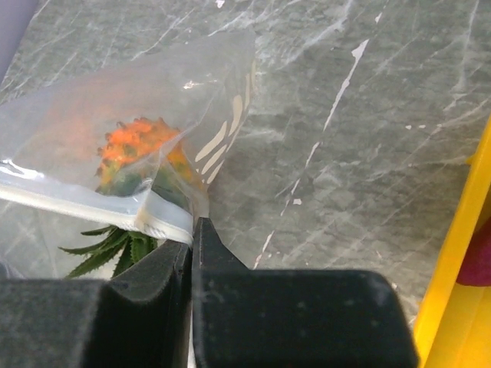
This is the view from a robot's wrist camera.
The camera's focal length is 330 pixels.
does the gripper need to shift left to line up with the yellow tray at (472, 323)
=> no
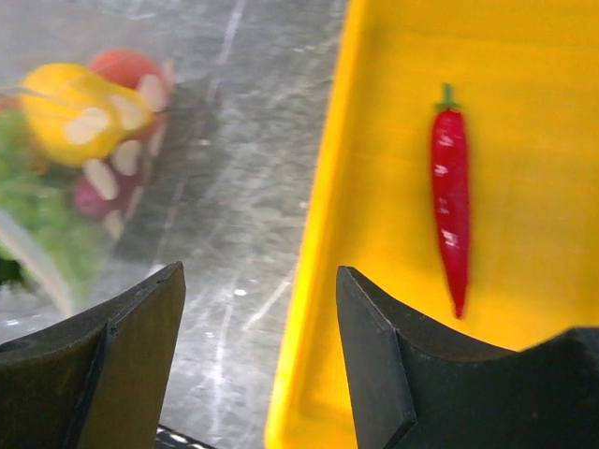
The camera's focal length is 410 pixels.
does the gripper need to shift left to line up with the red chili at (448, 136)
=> no
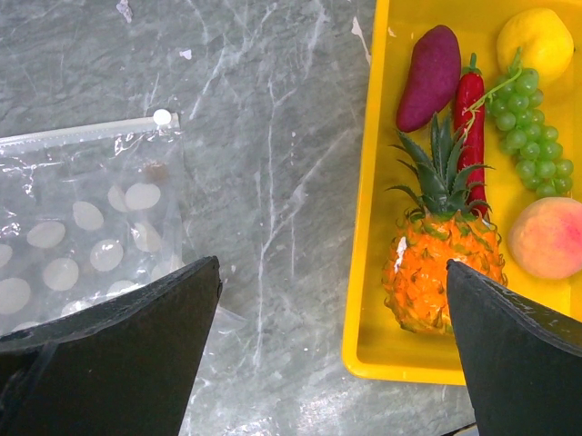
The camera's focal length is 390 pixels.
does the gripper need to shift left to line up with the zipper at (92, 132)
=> yes
